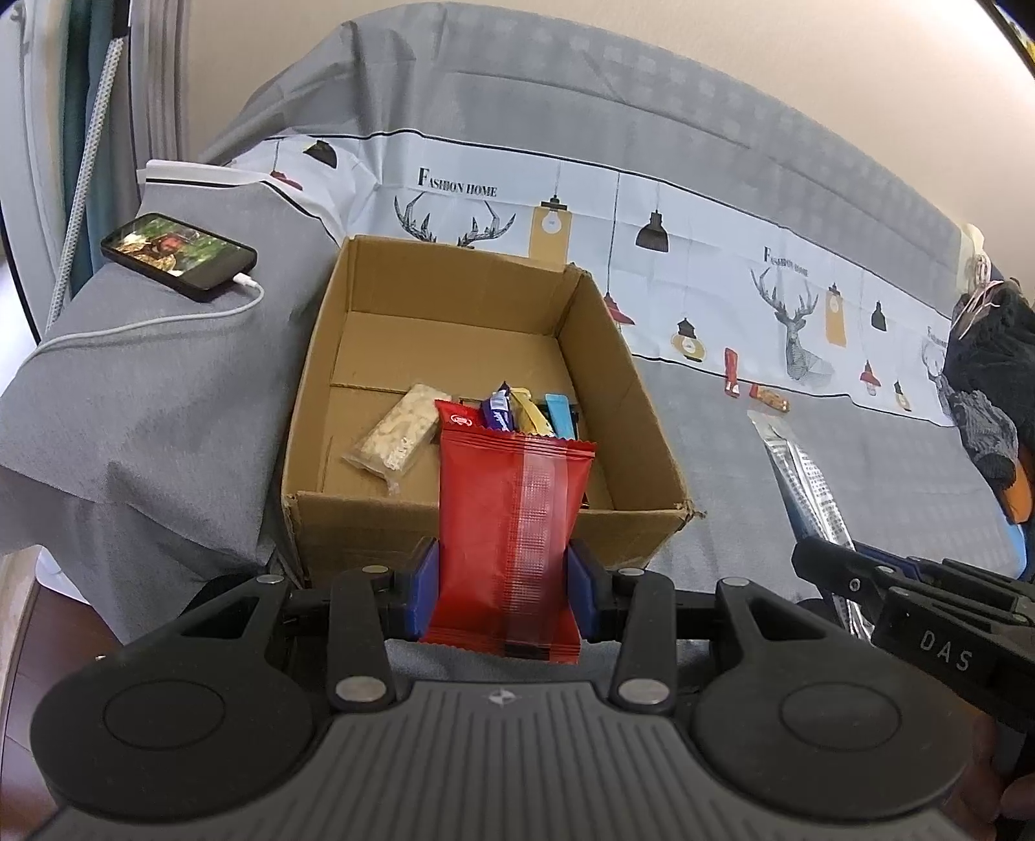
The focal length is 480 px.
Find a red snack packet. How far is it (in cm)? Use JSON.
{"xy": [512, 517], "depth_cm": 14.8}
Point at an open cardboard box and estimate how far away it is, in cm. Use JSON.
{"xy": [361, 361], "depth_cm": 49.4}
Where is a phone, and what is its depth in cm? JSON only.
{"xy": [176, 255], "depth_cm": 32.4}
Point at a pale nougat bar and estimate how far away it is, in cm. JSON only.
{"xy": [398, 437], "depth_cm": 40.5}
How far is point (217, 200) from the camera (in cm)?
39.9
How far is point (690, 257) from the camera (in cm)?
71.8
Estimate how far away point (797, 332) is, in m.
0.752
